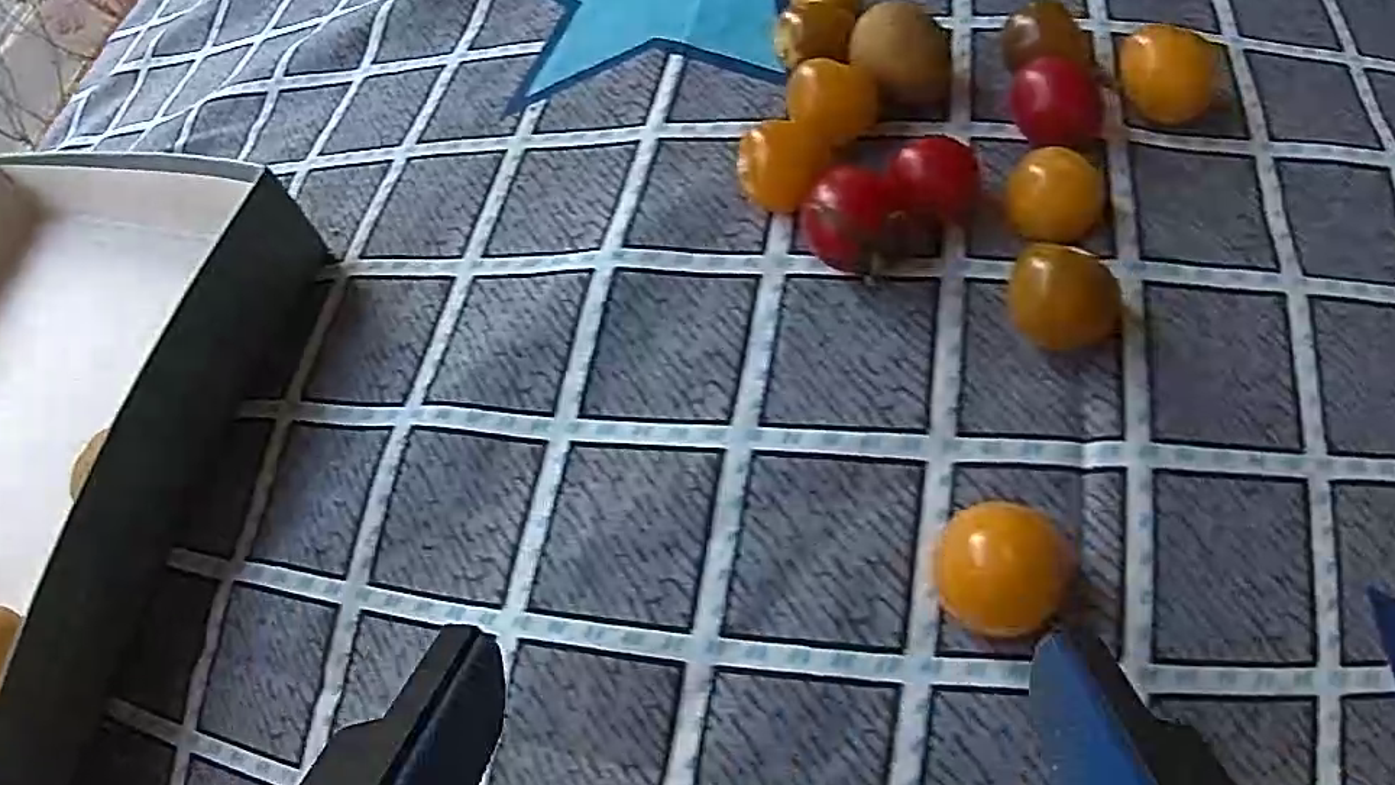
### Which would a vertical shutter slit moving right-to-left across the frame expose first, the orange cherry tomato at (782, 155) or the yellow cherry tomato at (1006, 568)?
the yellow cherry tomato

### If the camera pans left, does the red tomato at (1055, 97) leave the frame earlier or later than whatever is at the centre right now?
earlier

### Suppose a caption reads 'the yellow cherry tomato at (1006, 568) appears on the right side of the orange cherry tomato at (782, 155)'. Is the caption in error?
no

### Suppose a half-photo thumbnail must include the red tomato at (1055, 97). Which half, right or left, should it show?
right

